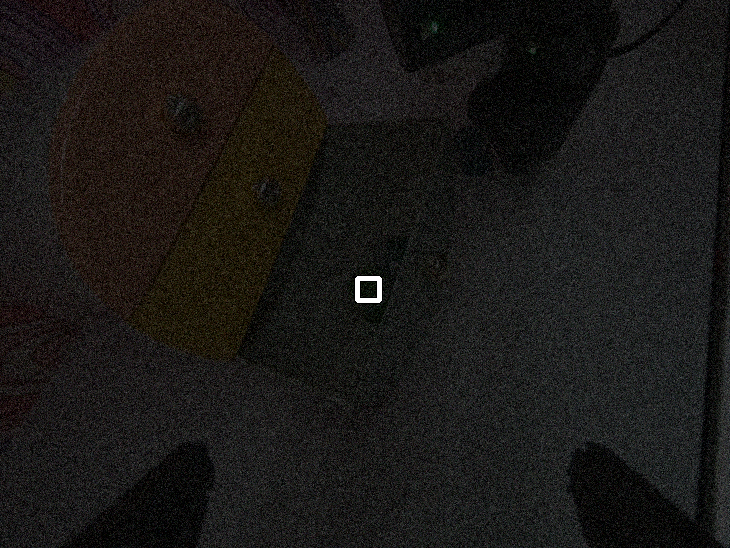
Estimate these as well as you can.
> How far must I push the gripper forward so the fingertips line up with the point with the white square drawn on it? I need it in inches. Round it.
8 inches.
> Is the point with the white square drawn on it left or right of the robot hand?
Left.
